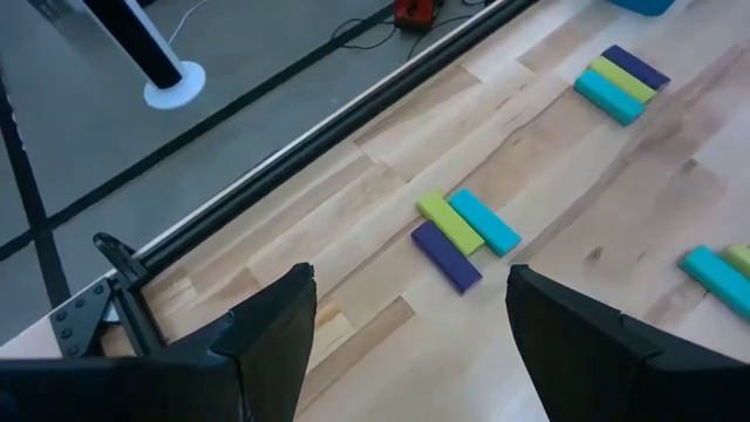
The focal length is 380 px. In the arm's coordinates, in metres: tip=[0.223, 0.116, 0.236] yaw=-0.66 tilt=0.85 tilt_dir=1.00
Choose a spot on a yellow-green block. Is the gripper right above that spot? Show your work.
Yellow-green block: at (434, 206)
Spot straight below the gripper: (420, 373)
Offset right in the picture ≈ 0.022 m
Offset up in the picture ≈ 0.154 m
Picture right, in the arm's axes = (cos(yaw), sin(yaw)) = (cos(-0.66), sin(-0.66)) = (0.790, -0.613)
Picture up, in the arm's axes = (-sin(yaw), cos(yaw)) = (0.613, 0.790)
Move = offset right × picture right + offset up × picture up = 0.022 × (0.790, -0.613) + 0.154 × (0.613, 0.790) = (0.112, 0.108) m
Goal = tip + move = (0.223, 0.116) + (0.112, 0.108) = (0.335, 0.224) m
Length of the move = √(0.112² + 0.108²) = 0.156 m
Lined up (within 0.02 m)? 0.156 ≥ 0.02, so no
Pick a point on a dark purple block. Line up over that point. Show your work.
Dark purple block: at (436, 245)
Spot straight below the gripper: (420, 373)
Offset right in the picture ≈ 0.021 m
Offset up in the picture ≈ 0.113 m
Picture right, in the arm's axes = (cos(yaw), sin(yaw)) = (cos(-0.66), sin(-0.66)) = (0.790, -0.613)
Picture up, in the arm's axes = (-sin(yaw), cos(yaw)) = (0.613, 0.790)
Move = offset right × picture right + offset up × picture up = 0.021 × (0.790, -0.613) + 0.113 × (0.613, 0.790) = (0.086, 0.076) m
Goal = tip + move = (0.223, 0.116) + (0.086, 0.076) = (0.309, 0.192) m
Length of the move = √(0.086² + 0.076²) = 0.115 m
Lined up already (within 0.02 m)? 0.115 ≥ 0.02, so no
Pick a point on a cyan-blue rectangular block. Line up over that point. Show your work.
Cyan-blue rectangular block: at (500, 238)
Spot straight below the gripper: (420, 373)
Offset right in the picture ≈ 0.082 m
Offset up in the picture ≈ 0.116 m
Picture right, in the arm's axes = (cos(yaw), sin(yaw)) = (cos(-0.66), sin(-0.66)) = (0.790, -0.613)
Picture up, in the arm's axes = (-sin(yaw), cos(yaw)) = (0.613, 0.790)
Move = offset right × picture right + offset up × picture up = 0.082 × (0.790, -0.613) + 0.116 × (0.613, 0.790) = (0.136, 0.041) m
Goal = tip + move = (0.223, 0.116) + (0.136, 0.041) = (0.359, 0.157) m
Length of the move = √(0.136² + 0.041²) = 0.142 m
Lined up already (within 0.02 m)? 0.142 ≥ 0.02, so no
